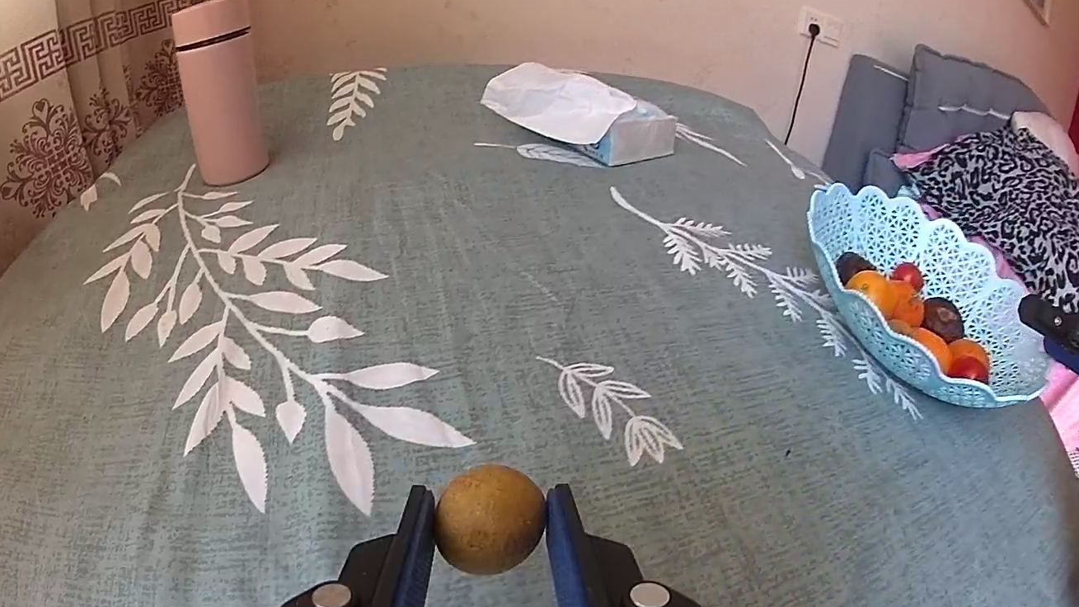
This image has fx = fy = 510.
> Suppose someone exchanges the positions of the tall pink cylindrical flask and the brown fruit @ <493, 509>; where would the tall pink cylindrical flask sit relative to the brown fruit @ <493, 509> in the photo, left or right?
right
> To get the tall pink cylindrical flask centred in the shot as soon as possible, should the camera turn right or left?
left
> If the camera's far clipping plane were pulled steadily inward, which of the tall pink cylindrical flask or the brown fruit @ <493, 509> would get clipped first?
the tall pink cylindrical flask
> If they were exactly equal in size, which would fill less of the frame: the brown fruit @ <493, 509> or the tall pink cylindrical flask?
the tall pink cylindrical flask
